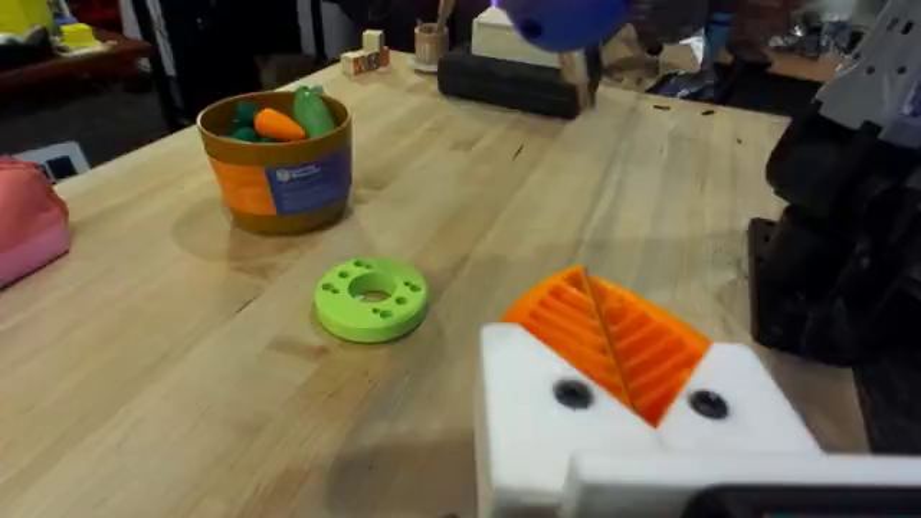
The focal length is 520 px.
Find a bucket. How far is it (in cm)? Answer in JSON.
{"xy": [282, 179], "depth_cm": 46.2}
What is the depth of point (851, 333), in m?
0.390
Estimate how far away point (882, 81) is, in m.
0.335
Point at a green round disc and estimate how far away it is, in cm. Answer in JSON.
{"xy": [371, 289], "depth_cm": 43.7}
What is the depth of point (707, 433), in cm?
10.1
